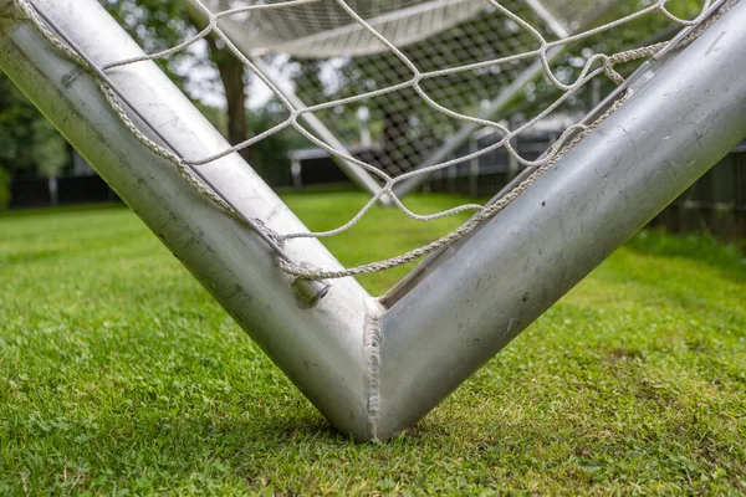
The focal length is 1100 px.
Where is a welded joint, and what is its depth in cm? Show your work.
Location: (373, 367)
Endpoints: (372, 306), (372, 439)
Span in pixels = 439 − 306 = 133 px
Physical span ≈ 15.0 cm
Distance from the camera = focal length × physical span / span in pixels = 1100 × 15.0 / 133 = 124.1 cm
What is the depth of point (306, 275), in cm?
122.8
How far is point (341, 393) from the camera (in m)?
1.24
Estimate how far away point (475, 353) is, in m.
1.24
